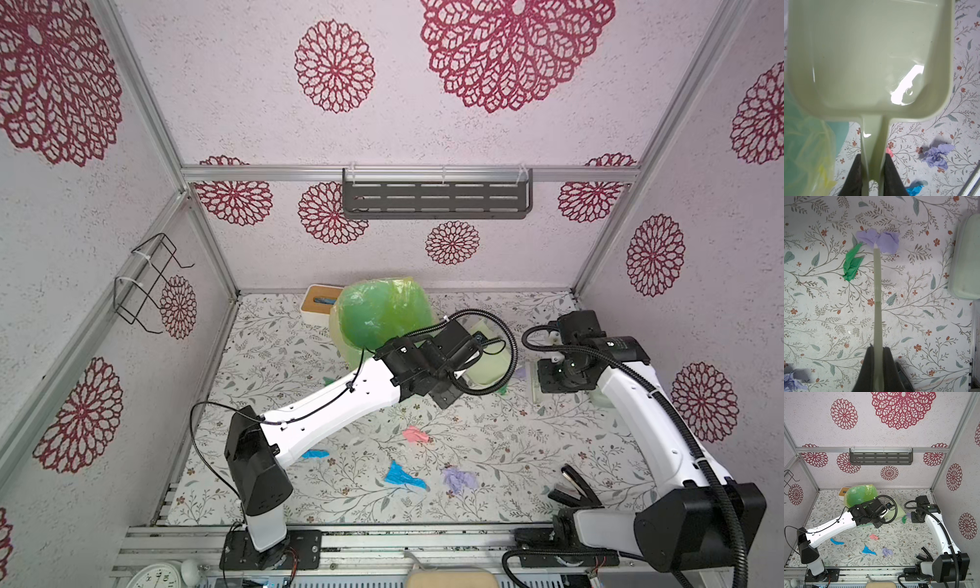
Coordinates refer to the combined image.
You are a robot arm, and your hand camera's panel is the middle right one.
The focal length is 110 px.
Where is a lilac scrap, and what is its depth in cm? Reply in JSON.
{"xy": [883, 240], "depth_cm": 24.0}
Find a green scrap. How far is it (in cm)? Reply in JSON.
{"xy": [851, 263], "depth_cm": 24.9}
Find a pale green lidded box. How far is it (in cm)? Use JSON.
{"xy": [974, 255], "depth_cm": 22.8}
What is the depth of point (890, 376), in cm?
6.3
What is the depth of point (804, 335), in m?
0.260
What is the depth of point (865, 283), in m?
0.261
